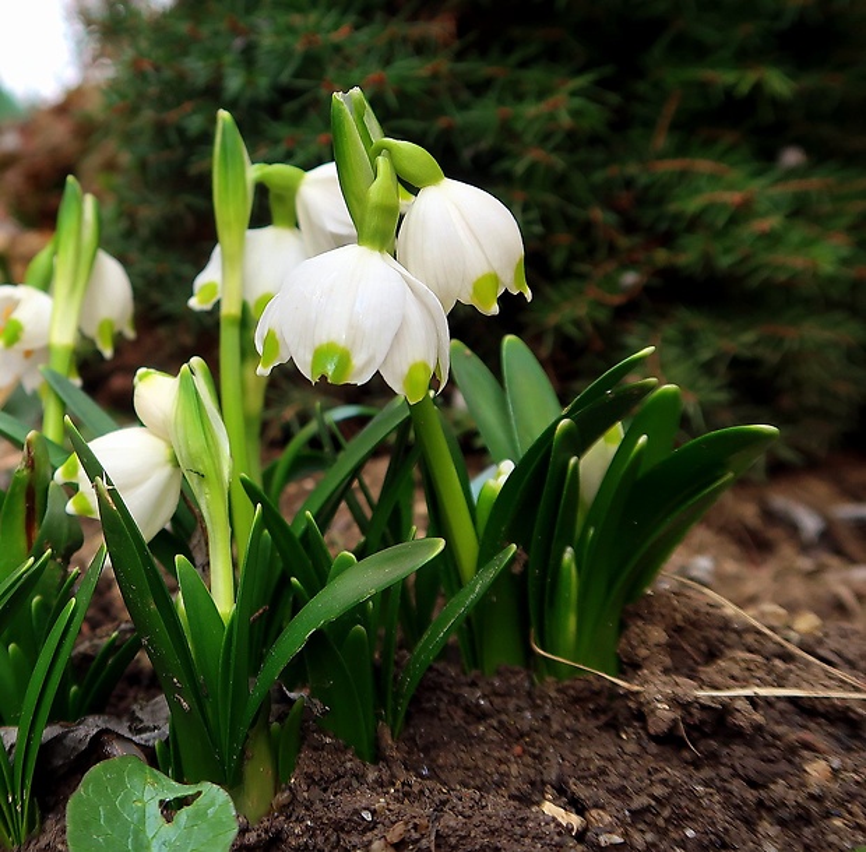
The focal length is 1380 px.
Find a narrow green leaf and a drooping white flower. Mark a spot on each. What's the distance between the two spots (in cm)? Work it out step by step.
Narrow green leaf: pixel (154, 620), depth ≈ 20.3 cm
Drooping white flower: pixel (356, 323), depth ≈ 19.3 cm
Gap in the image plane ≈ 5.3 cm
Depth gap = 20.3 - 19.3 = 1.0 cm
Distance = √(gap in the image plane² + depth gap²) = √(5.3² + 1.0²) = 5.4 cm
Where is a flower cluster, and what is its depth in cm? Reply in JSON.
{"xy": [369, 261], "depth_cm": 19.7}
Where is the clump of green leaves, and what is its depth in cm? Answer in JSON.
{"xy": [587, 502], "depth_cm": 23.4}
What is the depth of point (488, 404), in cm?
25.9
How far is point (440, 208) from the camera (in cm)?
20.2
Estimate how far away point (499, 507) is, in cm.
22.4
